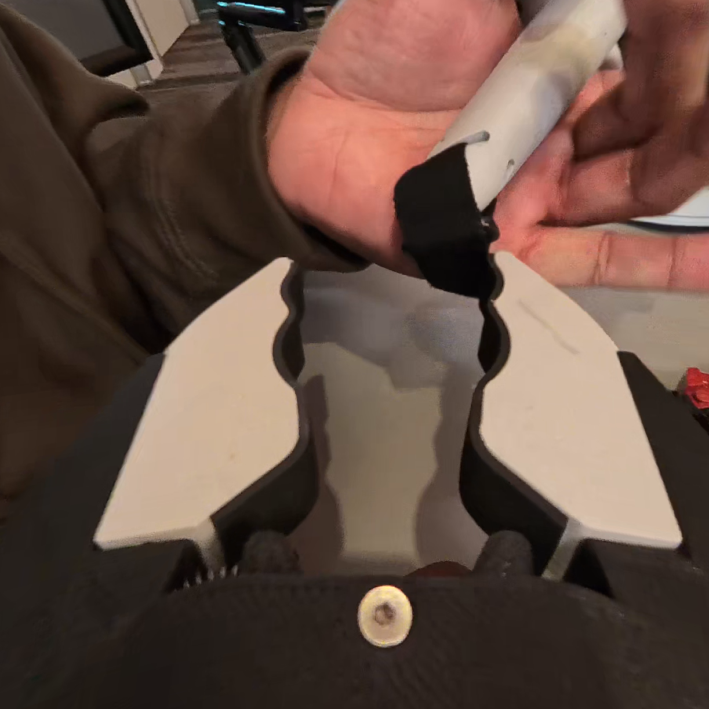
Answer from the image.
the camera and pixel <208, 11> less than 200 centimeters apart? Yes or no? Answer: No.
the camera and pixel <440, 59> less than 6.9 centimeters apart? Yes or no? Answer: No.
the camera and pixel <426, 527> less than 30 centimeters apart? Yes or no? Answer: Yes.
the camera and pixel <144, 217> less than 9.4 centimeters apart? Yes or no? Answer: No.
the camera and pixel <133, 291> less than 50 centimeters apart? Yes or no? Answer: Yes.
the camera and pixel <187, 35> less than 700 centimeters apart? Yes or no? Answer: Yes.
